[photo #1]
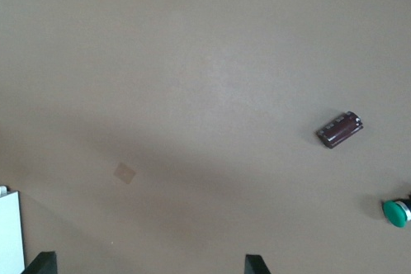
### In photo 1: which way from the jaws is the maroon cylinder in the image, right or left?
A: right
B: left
A

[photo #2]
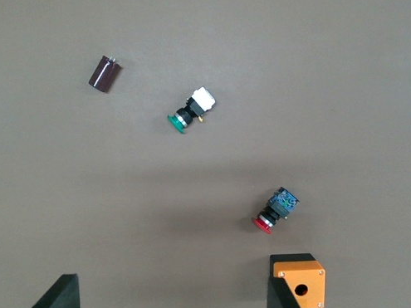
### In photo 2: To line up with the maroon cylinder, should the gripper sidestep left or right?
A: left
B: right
A

